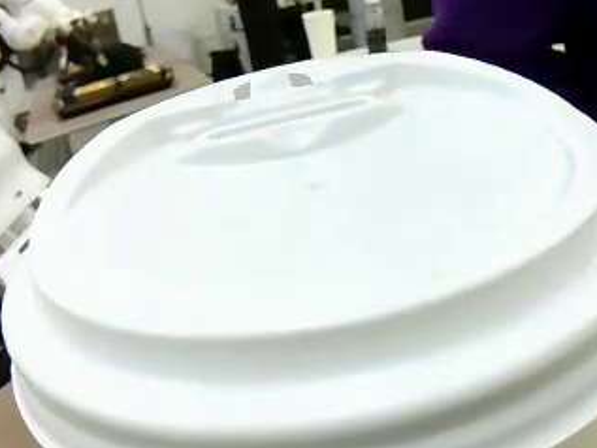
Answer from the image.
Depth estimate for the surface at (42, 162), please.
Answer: 2.232 meters
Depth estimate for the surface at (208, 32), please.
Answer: 6.240 meters
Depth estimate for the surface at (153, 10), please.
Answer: 6.152 meters
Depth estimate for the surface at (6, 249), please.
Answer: 0.478 meters
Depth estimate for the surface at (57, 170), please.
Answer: 2.128 meters
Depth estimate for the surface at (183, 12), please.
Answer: 6.251 meters
